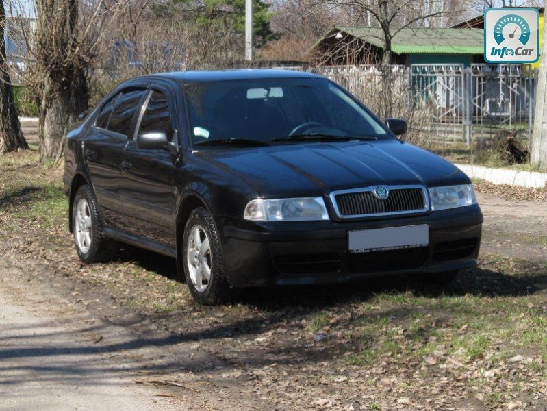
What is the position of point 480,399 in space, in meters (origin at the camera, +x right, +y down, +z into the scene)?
(1.02, 0.96, 4.69)

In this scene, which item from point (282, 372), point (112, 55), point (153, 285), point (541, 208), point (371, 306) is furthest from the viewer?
point (112, 55)

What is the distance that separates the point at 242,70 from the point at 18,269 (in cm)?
279

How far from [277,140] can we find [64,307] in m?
2.06

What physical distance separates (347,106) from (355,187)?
178cm

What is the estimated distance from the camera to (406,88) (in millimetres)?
16828

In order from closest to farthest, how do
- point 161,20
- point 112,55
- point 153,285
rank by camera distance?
point 153,285
point 112,55
point 161,20

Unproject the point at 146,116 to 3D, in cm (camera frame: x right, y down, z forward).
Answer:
(-107, -75, 799)

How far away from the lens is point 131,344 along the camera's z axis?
240 inches

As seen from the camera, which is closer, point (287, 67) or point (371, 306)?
point (371, 306)

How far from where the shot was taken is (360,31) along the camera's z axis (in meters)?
35.9

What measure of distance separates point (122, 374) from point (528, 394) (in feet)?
7.41

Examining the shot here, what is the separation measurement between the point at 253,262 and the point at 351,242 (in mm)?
658

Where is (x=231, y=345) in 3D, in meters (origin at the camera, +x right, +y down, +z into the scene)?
(-0.27, 0.88, 5.99)

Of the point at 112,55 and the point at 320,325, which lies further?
the point at 112,55

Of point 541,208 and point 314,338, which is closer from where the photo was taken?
point 314,338

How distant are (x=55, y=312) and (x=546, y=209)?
682 centimetres

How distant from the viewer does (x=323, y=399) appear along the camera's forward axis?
4875mm

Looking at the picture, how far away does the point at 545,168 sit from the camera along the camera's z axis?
14570 millimetres

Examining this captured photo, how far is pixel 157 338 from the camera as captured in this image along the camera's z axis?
246 inches

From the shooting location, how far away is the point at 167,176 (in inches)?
286

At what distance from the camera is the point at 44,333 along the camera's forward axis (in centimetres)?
646

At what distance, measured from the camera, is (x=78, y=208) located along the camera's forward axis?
9.02 meters
